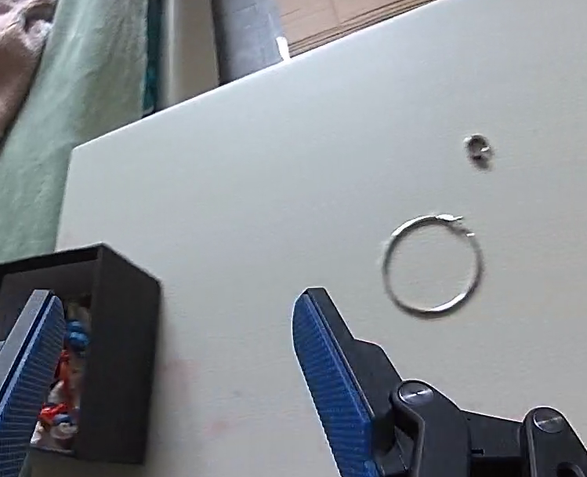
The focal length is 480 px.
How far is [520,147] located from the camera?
24.0cm

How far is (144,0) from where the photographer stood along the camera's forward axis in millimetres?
639

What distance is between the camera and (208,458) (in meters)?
0.232

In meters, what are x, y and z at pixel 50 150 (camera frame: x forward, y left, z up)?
(0.397, 0.221, 0.079)

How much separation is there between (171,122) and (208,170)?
0.207ft

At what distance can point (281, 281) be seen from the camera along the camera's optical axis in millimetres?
264

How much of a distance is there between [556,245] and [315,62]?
0.201 m

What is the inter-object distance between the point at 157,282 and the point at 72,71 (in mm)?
306

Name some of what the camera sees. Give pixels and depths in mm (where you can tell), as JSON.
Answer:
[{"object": "small ring", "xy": [477, 150]}, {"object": "box", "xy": [125, 342], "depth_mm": 244}, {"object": "silver hoop", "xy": [429, 263]}]

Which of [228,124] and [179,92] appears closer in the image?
[228,124]

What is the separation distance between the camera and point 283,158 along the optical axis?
29.7cm

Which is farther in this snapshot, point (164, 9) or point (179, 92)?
point (164, 9)

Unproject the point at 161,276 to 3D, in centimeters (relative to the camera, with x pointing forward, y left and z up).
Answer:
(29.2, 8.1, -2.4)

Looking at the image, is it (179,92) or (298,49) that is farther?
(298,49)

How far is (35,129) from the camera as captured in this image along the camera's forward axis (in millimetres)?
420

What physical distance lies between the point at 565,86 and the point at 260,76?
0.692 ft

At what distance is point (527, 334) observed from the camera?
205 mm

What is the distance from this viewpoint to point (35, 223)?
0.361m
